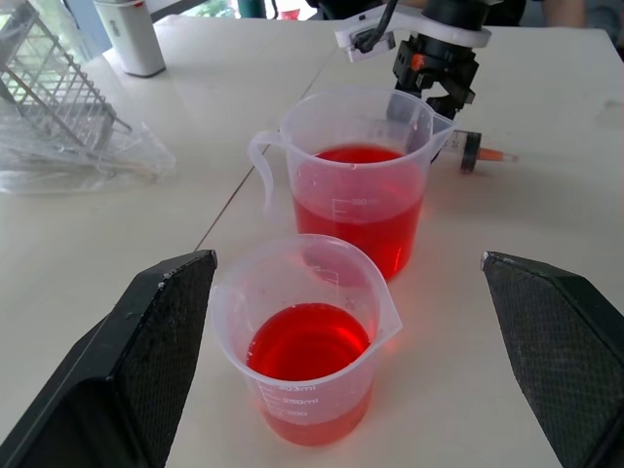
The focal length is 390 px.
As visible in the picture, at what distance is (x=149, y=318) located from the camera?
64 mm

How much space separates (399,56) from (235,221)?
0.190 meters

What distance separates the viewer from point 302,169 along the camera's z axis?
8.83 inches

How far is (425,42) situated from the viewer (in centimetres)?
28.0

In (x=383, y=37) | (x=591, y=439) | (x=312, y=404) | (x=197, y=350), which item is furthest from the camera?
(x=383, y=37)

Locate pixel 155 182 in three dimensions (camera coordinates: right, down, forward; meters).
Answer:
(-0.153, -0.052, 0.378)

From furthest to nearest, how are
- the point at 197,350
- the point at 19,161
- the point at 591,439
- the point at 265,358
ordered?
1. the point at 19,161
2. the point at 265,358
3. the point at 197,350
4. the point at 591,439

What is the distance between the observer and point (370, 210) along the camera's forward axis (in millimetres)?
230

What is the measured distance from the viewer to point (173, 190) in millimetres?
368

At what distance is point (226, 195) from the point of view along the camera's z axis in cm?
35.8

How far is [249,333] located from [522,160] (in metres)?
0.308

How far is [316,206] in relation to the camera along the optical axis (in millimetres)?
237

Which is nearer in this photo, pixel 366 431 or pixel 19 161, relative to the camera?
pixel 366 431

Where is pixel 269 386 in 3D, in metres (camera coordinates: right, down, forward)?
(-0.016, 0.060, 0.153)

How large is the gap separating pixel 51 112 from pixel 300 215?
242 mm

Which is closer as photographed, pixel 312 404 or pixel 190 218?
pixel 312 404

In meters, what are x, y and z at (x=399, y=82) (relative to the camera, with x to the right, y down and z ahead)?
(0.070, -0.122, 0.305)

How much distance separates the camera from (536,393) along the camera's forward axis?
76 millimetres

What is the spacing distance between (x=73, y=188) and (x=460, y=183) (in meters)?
0.367

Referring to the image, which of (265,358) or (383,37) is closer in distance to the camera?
(265,358)

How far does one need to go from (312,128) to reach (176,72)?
39.2 centimetres

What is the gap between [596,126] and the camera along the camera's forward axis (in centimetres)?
39.9

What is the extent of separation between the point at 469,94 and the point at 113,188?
33.0 centimetres
